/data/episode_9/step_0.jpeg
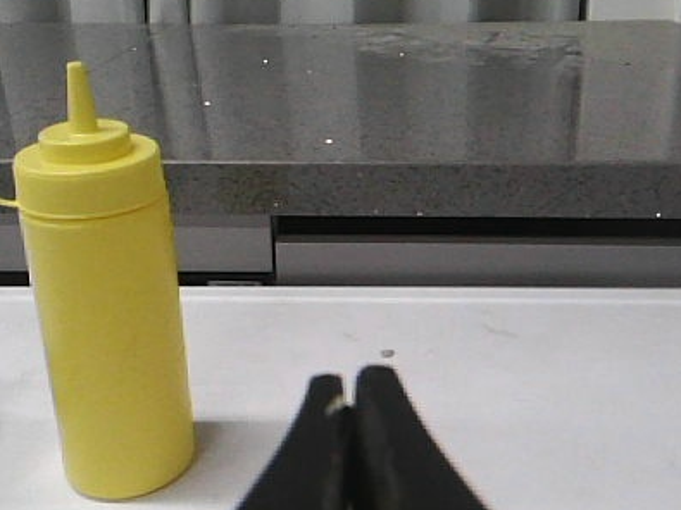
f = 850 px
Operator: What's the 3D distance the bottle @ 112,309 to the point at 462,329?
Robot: It's about 25.9 cm.
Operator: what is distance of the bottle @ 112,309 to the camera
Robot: I'd say 36.8 cm.
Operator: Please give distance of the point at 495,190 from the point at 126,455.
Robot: My estimate is 29.7 cm.
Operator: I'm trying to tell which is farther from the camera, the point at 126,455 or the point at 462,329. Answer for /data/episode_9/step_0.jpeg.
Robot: I think the point at 462,329.
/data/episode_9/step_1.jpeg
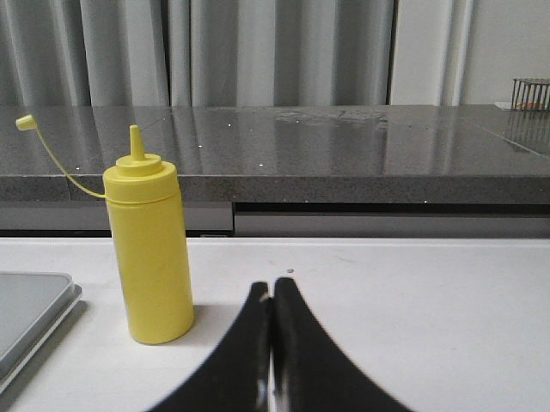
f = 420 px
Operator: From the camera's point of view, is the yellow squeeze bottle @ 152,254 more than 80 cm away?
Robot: nope
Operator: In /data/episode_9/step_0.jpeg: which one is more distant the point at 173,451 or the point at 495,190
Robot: I'd go with the point at 495,190.
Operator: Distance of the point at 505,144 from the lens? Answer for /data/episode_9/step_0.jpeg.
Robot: Around 60.5 cm.
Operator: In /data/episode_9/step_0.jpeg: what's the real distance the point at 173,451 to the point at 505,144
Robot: Around 32.5 cm.
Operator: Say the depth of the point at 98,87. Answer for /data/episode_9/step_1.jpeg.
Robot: It's roughly 116.1 cm from the lens.
